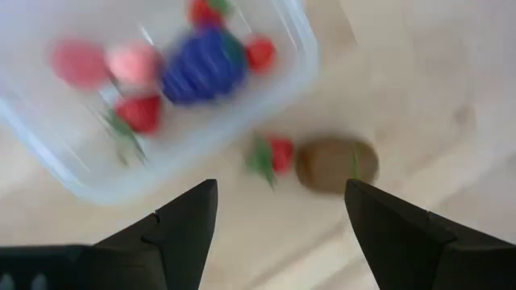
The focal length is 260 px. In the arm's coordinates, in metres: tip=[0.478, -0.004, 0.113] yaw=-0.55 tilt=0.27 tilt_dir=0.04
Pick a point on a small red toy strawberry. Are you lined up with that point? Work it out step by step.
Small red toy strawberry: at (269, 160)
Spot straight below the gripper: (242, 144)
Gap right in the image ≈ 0.016 m
Gap up in the image ≈ -0.008 m
Image right, in the arm's axes = (cos(yaw), sin(yaw)) = (cos(-0.55), sin(-0.55)) = (0.853, -0.523)
Image up, in the arm's axes = (-sin(yaw), cos(yaw)) = (0.523, 0.853)
Move = gap right × image right + gap up × image up = 0.016 × (0.853, -0.523) + (-0.008) × (0.523, 0.853) = (0.009, -0.015) m
New position = tip + move = (0.478, -0.004) + (0.009, -0.015) = (0.487, -0.019) m
Length of the move = √(0.009² + (-0.015)²) = 0.017 m
Lined up (within 0.02 m)? 0.017 < 0.02, so yes
